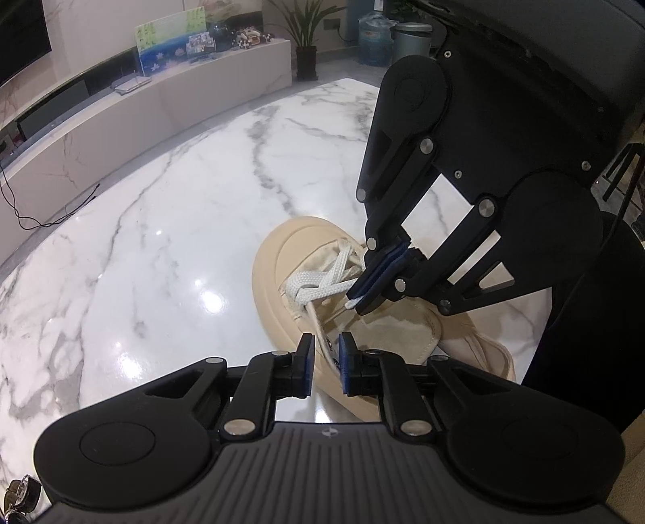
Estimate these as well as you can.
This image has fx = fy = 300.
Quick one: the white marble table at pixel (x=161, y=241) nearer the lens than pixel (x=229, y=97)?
yes

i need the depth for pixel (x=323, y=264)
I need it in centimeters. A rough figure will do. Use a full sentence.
Seen from the camera, pixel (x=323, y=264) lies at a depth of 23 centimeters.

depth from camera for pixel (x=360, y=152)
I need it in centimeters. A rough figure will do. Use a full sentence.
Relative to the camera, pixel (x=360, y=152) sits at a depth of 43 centimeters.

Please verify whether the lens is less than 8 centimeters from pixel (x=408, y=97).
no

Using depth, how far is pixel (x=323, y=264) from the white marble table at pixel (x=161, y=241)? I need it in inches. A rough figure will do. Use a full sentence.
From pixel (x=323, y=264) to the white marble table at pixel (x=161, y=241) it is 9 inches.

